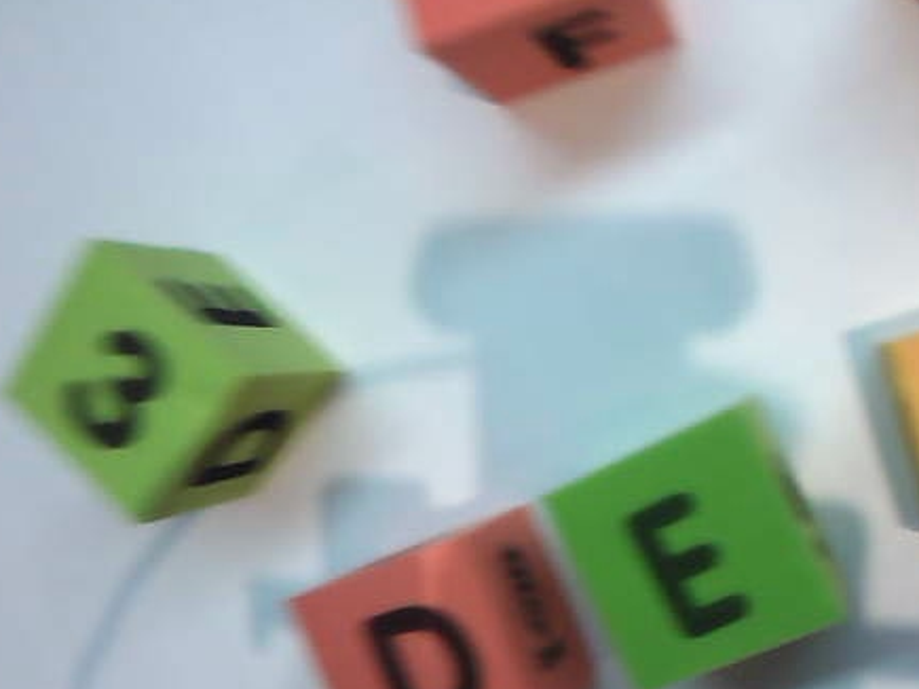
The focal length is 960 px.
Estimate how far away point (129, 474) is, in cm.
23.5
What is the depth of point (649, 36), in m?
0.224
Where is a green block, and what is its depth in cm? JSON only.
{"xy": [696, 550], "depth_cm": 20.7}
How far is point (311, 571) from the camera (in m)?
0.285
